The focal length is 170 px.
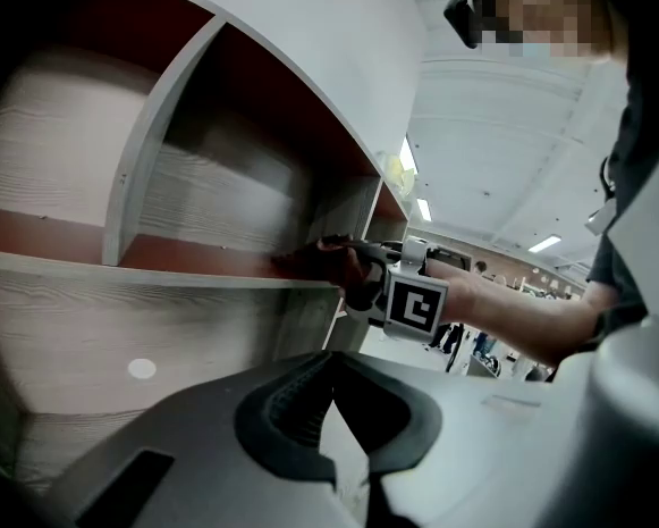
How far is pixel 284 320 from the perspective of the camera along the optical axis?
0.41 m

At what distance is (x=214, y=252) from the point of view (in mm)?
200

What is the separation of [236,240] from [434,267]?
0.29 metres

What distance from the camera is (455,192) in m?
2.68

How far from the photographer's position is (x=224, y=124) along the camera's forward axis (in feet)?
0.59

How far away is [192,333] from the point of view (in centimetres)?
23.9

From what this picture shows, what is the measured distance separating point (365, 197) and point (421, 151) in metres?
2.68

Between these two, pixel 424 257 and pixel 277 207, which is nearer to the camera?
pixel 424 257

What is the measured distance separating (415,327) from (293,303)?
29.2 cm

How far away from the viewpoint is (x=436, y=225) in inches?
167.31

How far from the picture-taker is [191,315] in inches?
9.11

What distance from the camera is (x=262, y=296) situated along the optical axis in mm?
340

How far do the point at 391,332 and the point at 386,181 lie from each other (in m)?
0.28

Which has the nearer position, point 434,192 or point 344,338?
point 344,338

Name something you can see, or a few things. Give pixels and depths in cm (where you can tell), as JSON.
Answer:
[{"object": "cloth", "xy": [313, 257], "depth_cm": 26.0}, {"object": "shelf board", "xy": [132, 276]}]

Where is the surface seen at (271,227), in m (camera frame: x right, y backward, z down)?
(-0.108, -0.306, -0.068)

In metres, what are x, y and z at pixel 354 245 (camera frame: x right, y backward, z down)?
(0.037, -0.249, -0.027)

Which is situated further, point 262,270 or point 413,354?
point 413,354
